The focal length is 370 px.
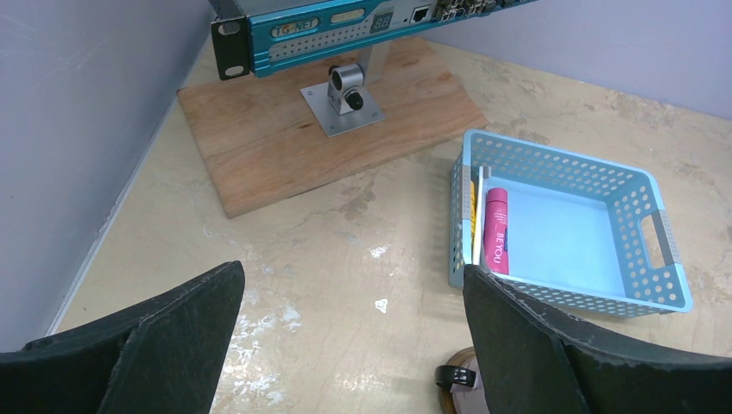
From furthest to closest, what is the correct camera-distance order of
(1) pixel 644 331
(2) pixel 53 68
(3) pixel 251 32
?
(1) pixel 644 331, (2) pixel 53 68, (3) pixel 251 32

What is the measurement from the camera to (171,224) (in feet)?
1.495

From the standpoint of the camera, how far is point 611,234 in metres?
0.575

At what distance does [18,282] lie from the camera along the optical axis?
0.365m

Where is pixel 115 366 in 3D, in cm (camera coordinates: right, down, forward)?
(-5.1, 3.2, 7.3)

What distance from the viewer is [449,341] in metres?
0.454

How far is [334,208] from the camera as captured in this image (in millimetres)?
509

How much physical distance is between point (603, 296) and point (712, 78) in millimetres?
599

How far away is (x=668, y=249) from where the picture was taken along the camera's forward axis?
48.1cm

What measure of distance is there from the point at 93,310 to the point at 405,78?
0.545 metres

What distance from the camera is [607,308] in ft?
1.563

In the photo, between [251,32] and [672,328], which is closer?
[251,32]

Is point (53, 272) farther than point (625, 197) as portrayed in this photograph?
No

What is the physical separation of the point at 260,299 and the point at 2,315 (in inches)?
9.38

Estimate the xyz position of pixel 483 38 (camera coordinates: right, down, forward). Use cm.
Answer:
(21.5, -32.5, 70.6)

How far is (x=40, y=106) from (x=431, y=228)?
454 millimetres

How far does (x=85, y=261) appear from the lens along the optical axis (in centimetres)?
42.4
